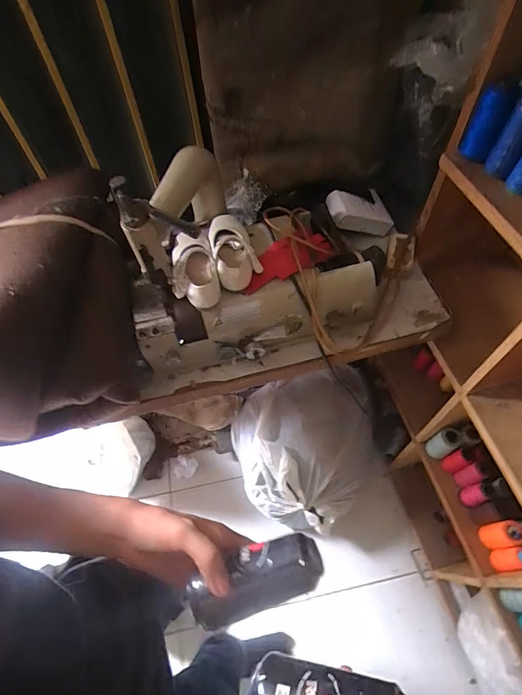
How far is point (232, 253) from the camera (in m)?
0.667
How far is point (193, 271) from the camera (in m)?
0.643
